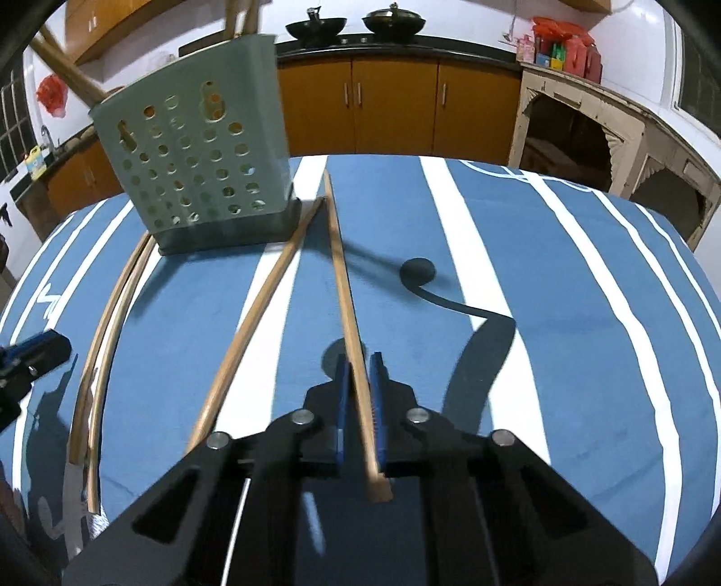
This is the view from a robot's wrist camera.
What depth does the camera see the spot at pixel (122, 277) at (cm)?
It's about 17.3 cm away.
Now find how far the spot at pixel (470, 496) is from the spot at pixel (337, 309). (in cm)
I get 11.9 cm.
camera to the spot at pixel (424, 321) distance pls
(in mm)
I'd estimate 146 mm.
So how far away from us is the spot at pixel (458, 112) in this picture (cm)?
102.6 cm from the camera.
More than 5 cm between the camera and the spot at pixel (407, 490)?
yes
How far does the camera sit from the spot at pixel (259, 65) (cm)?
Maybe 10.1 cm.
